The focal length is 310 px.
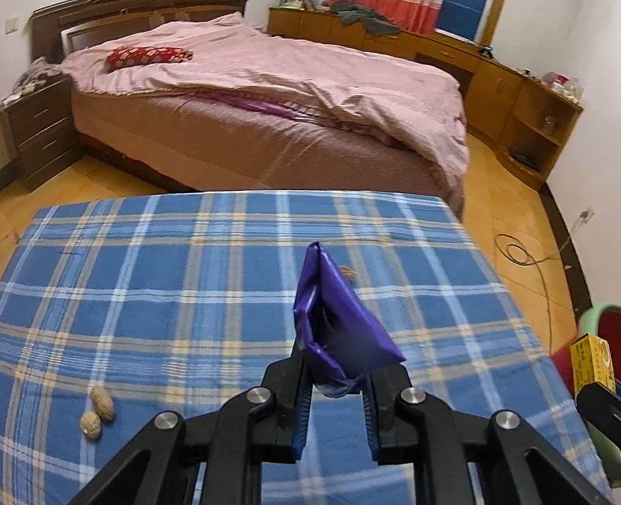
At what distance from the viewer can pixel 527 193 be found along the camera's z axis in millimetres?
1862

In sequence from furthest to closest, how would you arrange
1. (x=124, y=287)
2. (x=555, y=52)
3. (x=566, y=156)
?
(x=555, y=52), (x=566, y=156), (x=124, y=287)

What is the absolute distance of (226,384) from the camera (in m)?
0.19

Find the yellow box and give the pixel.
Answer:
[593,363]

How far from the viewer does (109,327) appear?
206 millimetres

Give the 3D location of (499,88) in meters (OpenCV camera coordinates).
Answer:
(1.639, -1.486, 2.087)

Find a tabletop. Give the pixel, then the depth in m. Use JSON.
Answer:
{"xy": [144, 277], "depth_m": 0.247}

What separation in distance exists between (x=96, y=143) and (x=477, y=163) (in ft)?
8.19

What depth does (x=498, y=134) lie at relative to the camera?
228.9 centimetres

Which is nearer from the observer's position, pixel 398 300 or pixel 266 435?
pixel 266 435

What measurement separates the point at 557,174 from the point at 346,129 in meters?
1.91

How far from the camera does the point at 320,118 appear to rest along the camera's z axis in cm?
80.1

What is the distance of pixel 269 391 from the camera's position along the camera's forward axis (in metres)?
0.08

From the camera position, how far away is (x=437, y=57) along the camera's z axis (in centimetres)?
231.6

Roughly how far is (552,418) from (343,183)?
0.73 m

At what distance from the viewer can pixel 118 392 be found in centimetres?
17.1

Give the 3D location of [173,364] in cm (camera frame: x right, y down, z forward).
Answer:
(-9.9, 7.8, 19.5)

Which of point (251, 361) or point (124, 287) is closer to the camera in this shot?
point (251, 361)

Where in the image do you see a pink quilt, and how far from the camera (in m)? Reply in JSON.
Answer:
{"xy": [269, 72], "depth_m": 0.873}

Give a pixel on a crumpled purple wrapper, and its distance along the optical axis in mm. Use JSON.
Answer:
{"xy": [339, 328], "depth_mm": 77}

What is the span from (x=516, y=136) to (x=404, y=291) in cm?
266.8
